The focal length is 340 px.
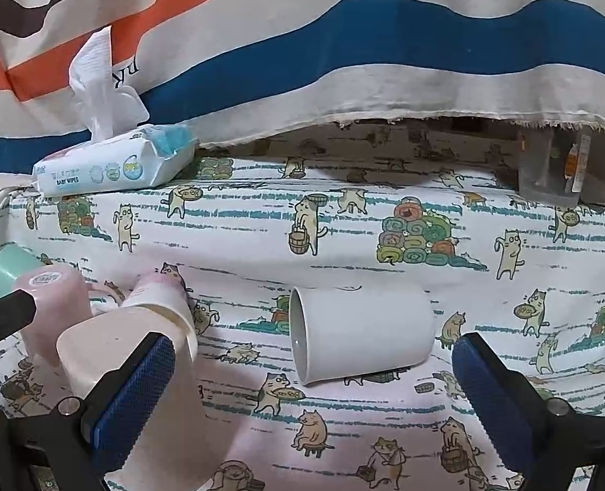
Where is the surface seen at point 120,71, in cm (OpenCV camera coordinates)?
(-25.5, -23.8, 36.6)

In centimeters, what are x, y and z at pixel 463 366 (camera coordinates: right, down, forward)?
(5.5, 4.2, 10.0)

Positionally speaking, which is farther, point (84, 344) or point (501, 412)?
point (84, 344)

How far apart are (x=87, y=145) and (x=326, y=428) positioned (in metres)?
0.40

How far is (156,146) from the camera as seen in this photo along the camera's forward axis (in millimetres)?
319

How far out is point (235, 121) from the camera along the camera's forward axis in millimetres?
366

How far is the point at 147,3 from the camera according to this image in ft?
1.06

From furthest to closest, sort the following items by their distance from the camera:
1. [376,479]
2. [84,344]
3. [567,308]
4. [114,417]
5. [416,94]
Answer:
[567,308]
[416,94]
[376,479]
[84,344]
[114,417]

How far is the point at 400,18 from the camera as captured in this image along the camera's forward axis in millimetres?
222

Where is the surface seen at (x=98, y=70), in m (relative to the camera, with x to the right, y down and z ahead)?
(-0.237, -0.198, 0.293)

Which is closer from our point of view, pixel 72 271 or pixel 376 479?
pixel 376 479

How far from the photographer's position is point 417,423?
0.21 metres

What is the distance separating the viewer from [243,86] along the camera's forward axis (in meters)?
0.34

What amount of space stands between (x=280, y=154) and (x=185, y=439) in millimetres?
370

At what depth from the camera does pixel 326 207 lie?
298 mm

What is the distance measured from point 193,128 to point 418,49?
0.942 feet

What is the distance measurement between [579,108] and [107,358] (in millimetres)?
363

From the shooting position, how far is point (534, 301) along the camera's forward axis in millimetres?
291

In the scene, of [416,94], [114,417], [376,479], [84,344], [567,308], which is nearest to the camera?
[114,417]

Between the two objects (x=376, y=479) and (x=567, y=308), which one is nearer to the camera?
(x=376, y=479)

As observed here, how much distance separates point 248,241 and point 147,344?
21.1 centimetres

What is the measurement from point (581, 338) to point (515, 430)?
0.37m

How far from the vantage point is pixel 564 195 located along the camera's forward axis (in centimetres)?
25.6
